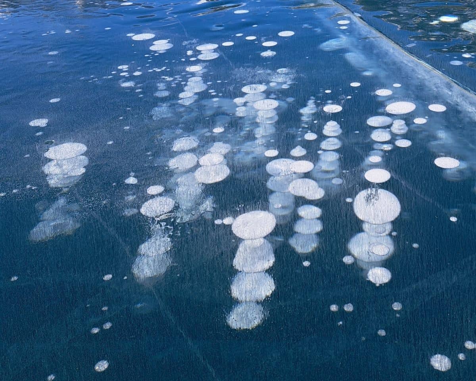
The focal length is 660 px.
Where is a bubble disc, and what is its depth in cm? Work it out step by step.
Pixel: (376, 206)
Endpoints: (354, 203), (400, 209)
Span in pixels = sqrt((400 - 354)**2 + (209 - 203)**2) = 46 px
True span ~ 29.7 cm
Distance from the camera = focal length * true span / span in pixels = 660 * 29.7 / 46 = 426.1 cm
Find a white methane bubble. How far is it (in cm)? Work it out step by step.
Pixel: (56, 221)
Endpoints: (30, 239), (78, 205)
Span in pixels = sqrt((78 - 30)**2 + (239 - 205)**2) = 59 px
True span ~ 37.9 cm
Distance from the camera = focal length * true span / span in pixels = 660 * 37.9 / 59 = 424.0 cm
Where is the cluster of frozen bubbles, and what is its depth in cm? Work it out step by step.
Pixel: (251, 268)
Endpoints: (245, 328), (257, 210)
Span in pixels = sqrt((257 - 245)**2 + (328 - 210)**2) = 119 px
True span ~ 68.6 cm
Distance from the camera = focal length * true span / span in pixels = 660 * 68.6 / 119 = 380.5 cm
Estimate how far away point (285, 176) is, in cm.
449.2
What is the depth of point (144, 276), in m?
3.83
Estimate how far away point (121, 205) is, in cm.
436.6
